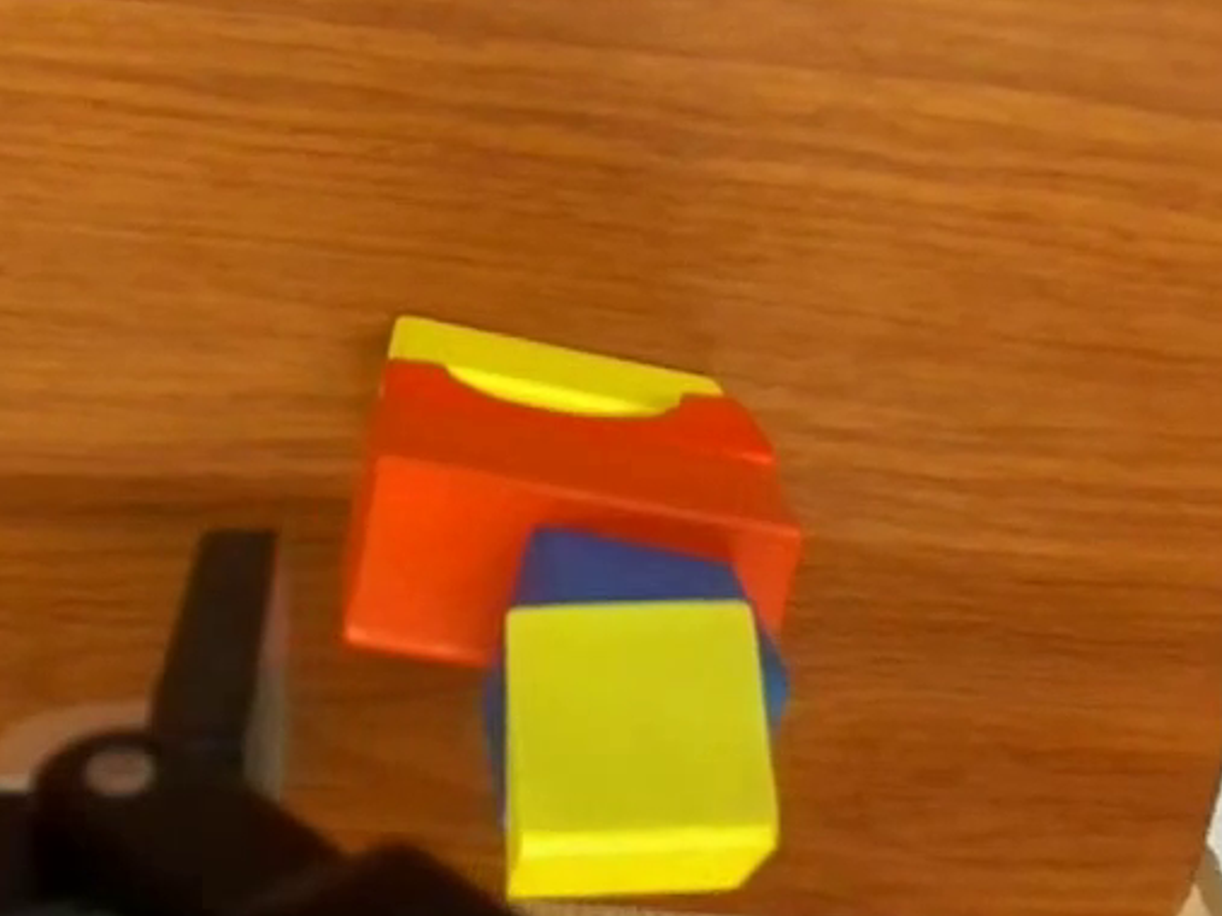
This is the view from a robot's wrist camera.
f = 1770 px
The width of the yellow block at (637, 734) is three centimetres.
